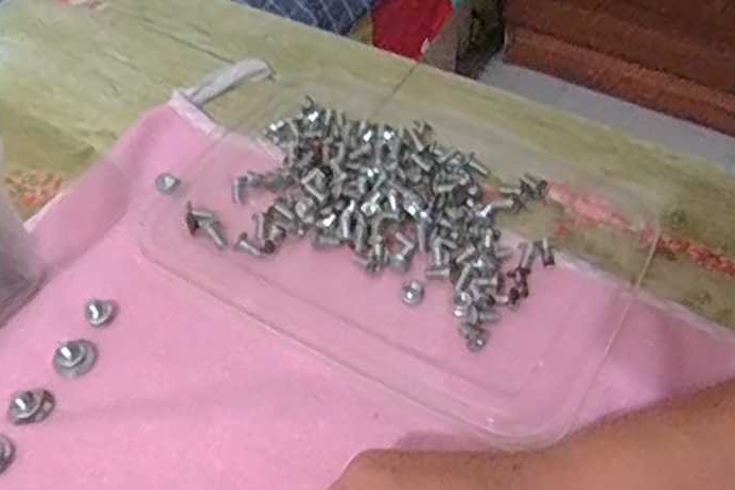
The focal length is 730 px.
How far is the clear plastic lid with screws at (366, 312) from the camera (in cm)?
36.6
